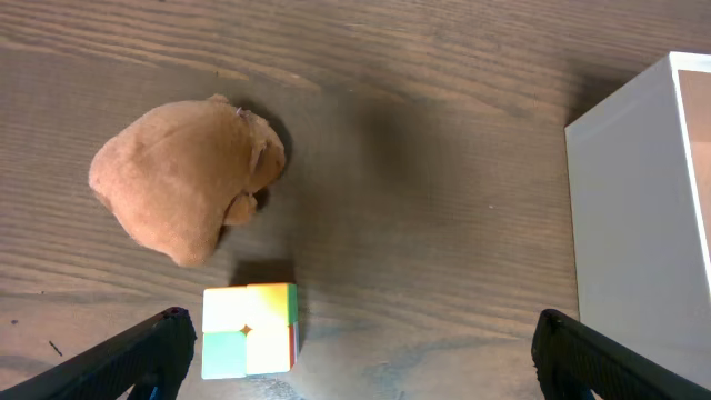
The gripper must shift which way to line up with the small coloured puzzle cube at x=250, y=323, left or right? left
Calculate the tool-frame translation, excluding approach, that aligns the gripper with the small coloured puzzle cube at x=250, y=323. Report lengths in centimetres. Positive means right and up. [-6.1, -8.2]
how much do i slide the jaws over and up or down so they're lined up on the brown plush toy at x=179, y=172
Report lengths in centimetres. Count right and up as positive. [-9.6, 0.0]
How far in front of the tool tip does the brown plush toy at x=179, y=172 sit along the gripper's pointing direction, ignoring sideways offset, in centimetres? 11.0
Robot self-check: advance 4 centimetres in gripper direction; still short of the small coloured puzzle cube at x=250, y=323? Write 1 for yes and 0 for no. 1
